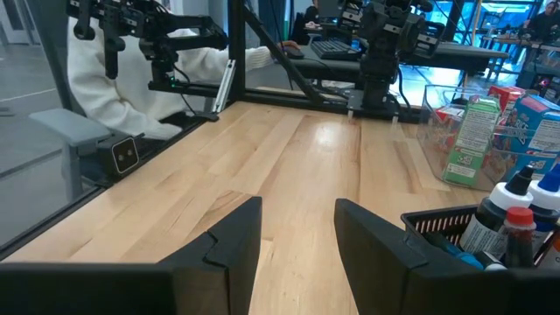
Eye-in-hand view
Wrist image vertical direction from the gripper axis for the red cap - down
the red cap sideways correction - right 18.4 cm
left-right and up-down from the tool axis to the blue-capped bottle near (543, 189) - right 22.6 cm, down 5.7 cm
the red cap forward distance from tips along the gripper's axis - 10.0 cm
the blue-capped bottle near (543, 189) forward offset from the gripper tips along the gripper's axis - 13.0 cm
